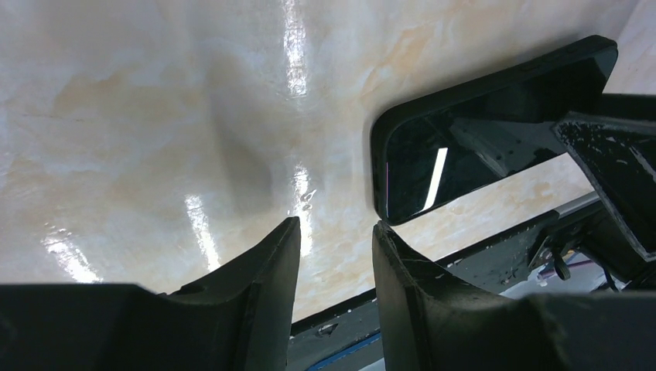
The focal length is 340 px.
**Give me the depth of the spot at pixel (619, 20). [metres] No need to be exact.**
It's roughly 0.20m from the lens.

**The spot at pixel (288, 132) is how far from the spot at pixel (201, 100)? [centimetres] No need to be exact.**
roughly 4cm

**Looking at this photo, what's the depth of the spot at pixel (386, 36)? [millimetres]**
Approximately 131mm.

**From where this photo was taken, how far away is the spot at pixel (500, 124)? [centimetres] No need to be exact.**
18cm, roughly.

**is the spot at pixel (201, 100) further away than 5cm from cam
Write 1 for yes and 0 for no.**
1

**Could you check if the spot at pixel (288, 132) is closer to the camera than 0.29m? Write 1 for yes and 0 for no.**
1

